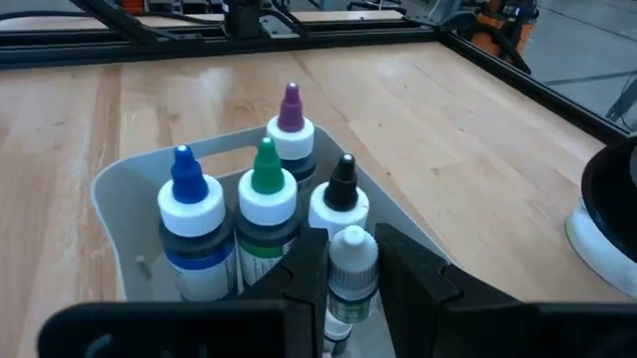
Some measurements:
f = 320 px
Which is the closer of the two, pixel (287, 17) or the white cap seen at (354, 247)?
Between pixel (287, 17) and the white cap seen at (354, 247), the one that comes first in depth is the white cap seen at (354, 247).
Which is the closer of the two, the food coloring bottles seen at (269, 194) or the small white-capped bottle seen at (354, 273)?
Between the food coloring bottles seen at (269, 194) and the small white-capped bottle seen at (354, 273), the one that comes first in depth is the small white-capped bottle.
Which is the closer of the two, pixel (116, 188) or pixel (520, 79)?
Between pixel (116, 188) and pixel (520, 79), the one that comes first in depth is pixel (116, 188).
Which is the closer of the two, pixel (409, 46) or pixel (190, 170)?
Between pixel (409, 46) and pixel (190, 170), the one that comes first in depth is pixel (190, 170).
